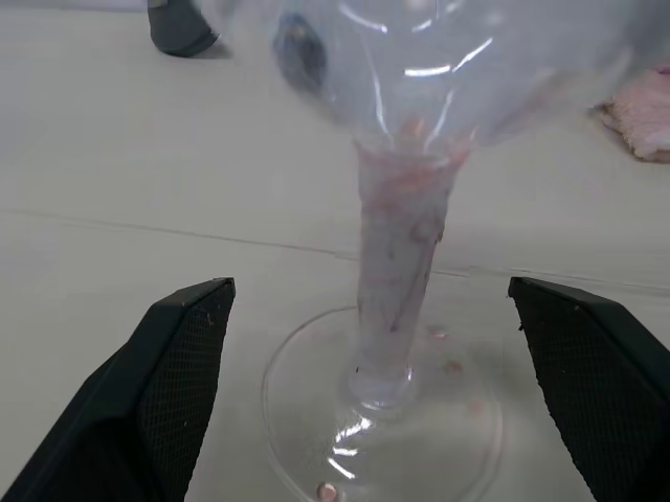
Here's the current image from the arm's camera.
Point column 254, row 388 appears at a camera distance of 130 mm.
When point column 618, row 149 and point column 251, row 455 are compared by camera distance, the farther is point column 618, row 149.
The straight-line distance between point column 485, row 423 and point column 441, row 425 is 13 mm.
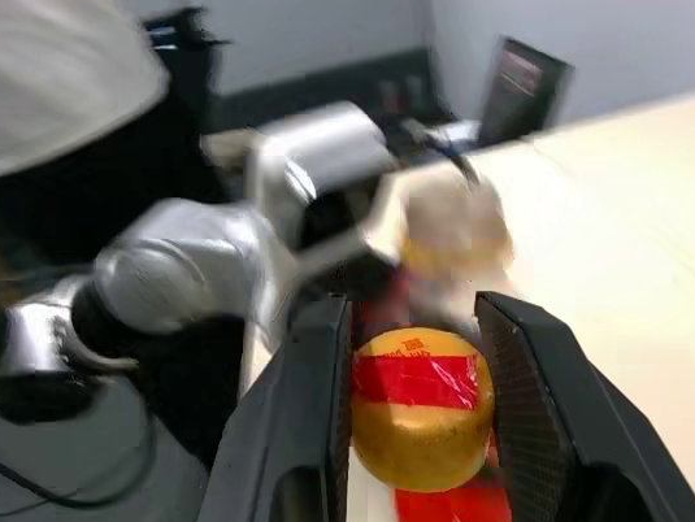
The yellow-and-red cap at column 420, row 403 appears at a camera distance of 84 mm.
When point column 246, row 264 and point column 4, row 387 are compared by camera distance, the farther is point column 4, row 387.
The straight-line distance between the yellow-and-red cap at column 420, row 403 and point column 179, row 221 is 232 mm.
